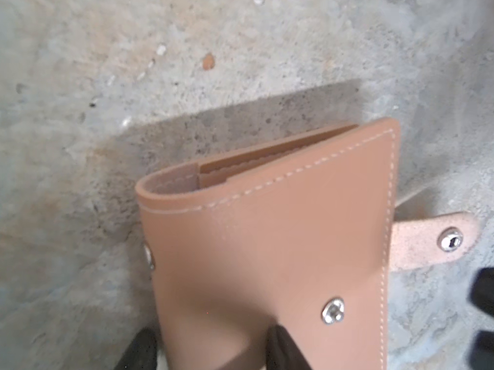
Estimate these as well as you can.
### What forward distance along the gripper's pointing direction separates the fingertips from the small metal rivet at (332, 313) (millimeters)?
9 millimeters

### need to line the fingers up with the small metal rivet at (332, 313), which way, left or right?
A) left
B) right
B

